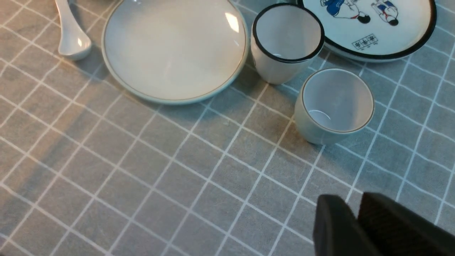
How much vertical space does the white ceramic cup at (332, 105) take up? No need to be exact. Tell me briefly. It's 7 cm tall.
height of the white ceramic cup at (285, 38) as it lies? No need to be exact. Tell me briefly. I'd say 8 cm.
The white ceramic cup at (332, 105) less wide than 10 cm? yes
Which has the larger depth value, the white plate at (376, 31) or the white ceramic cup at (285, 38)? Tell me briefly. It's the white plate.
